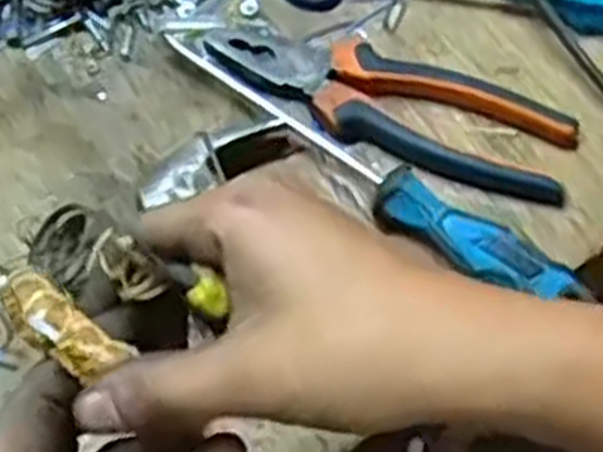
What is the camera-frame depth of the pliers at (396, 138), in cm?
53.3
